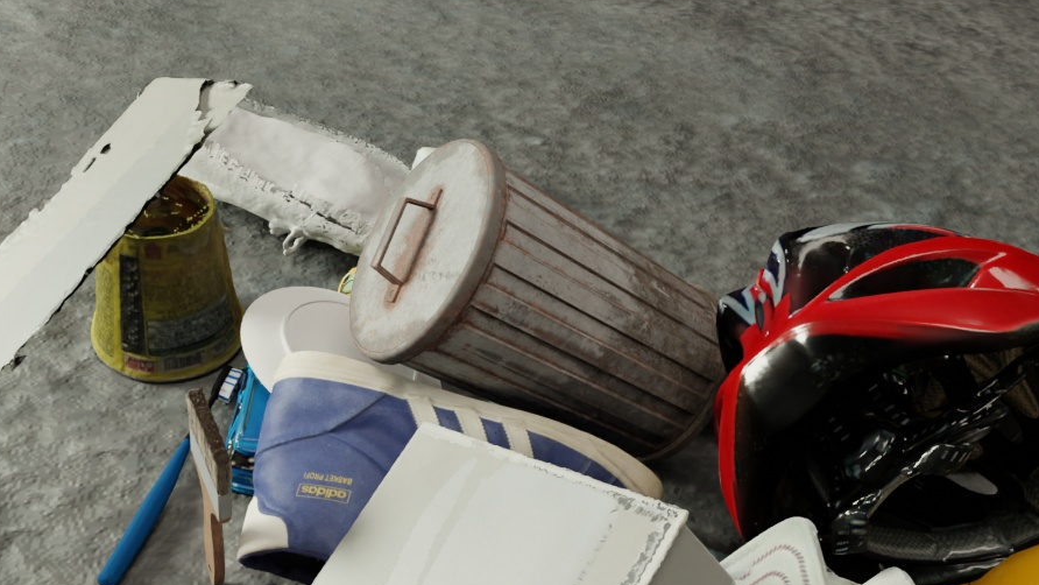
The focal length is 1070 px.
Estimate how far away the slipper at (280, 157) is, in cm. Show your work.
Opposite edges: (207, 90), (401, 181)
Actual size across the line of sight ≈ 16.0 cm
Size in pixels = √((401 − 207)² + (181 − 90)²) = 214 px
Distance from the camera = focal length × actual size ÷ size in pixels = 1070 × 16.0 ÷ 214 = 80.0 cm
